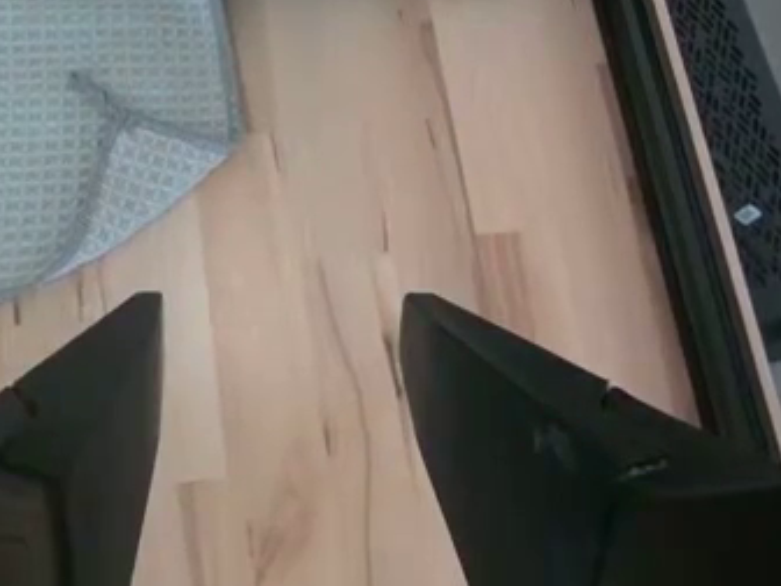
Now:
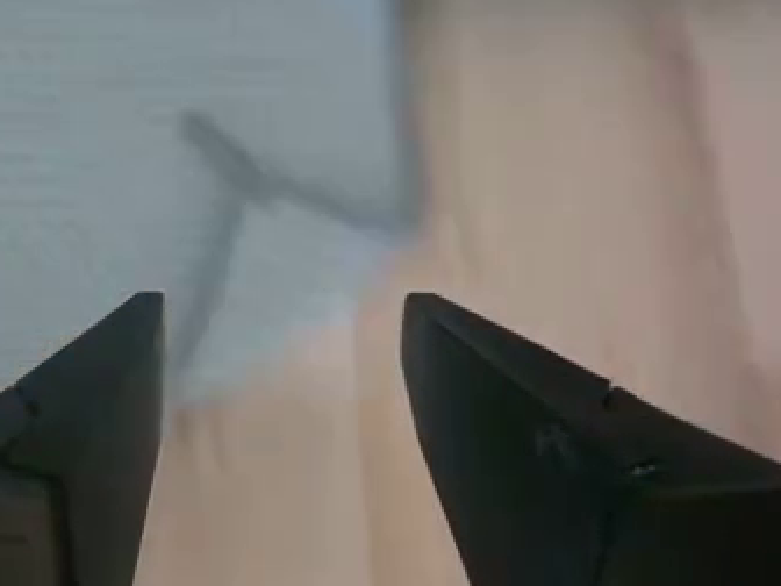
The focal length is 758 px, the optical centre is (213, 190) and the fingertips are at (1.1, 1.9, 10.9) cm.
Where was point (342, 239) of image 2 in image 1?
[186, 152]
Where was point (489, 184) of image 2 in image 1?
[290, 112]
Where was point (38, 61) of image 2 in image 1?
out of view
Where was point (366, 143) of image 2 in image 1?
[200, 85]
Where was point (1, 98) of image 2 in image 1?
out of view
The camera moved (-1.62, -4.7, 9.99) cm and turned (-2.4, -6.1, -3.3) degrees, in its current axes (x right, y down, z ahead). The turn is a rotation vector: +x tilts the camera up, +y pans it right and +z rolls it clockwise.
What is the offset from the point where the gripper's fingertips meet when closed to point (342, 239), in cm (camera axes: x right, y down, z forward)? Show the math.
Same point in image 1: (186, 152)
Lens distortion: small
With the camera's turn undone = (186, 152) rotated by (2.4, 6.1, 3.3) degrees = (270, 121)
Shift in y = 121 − 239 = -118 px
Pixels from centre = 121 − 190 = -69 px
Depth = (focal length × move down − pixels from centre × move ahead) / shift = (758 × (-4.7) − (-69) × 9.99) / (-118) = (-3562.6 − (-689.31)) / (-118) = -2873.29 / (-118) = 24.3 cm
Right of the camera = (x − centre x) × depth / focal length = (342 − 213) × 24.3 / 758 = 4.1 cm
Down from the camera = (y − centre y) × depth / focal length = (239 − 190) × 24.3 / 758 = 1.6 cm
Offset = (right, down, depth) − fingertips = (4.1, 1.6, 24.3) − (1.1, 1.9, 10.9) = (3.0, -0.3, 13.4) cm
Would closing now pinch that exact spot? no
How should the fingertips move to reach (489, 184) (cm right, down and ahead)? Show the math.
Same point in image 1: (290, 112)
Lens distortion: small
With the camera's turn undone = (290, 112) rotated by (2.4, 6.1, 3.3) degrees = (379, 85)
Shift in x = 379 − 489 = -110 px
Pixels from centre = 379 − 213 = 166 px
Depth = (focal length × move right − pixels from centre × move ahead) / shift = (758 × (-1.62) − 166 × 9.99) / (-110) = (-1227.96 − 1658.34) / (-110) = -2886.3 / (-110) = 26.2 cm
Right of the camera = (x − centre x) × depth / focal length = (489 − 213) × 26.2 / 758 = 9.5 cm
Down from the camera = (y − centre y) × depth / focal length = (184 − 190) × 26.2 / 758 = -0.2 cm
Offset = (right, down, depth) − fingertips = (9.5, -0.2, 26.2) − (1.1, 1.9, 10.9) = (8.4, -2.1, 15.3) cm
Would closing now pinch that exact spot? no
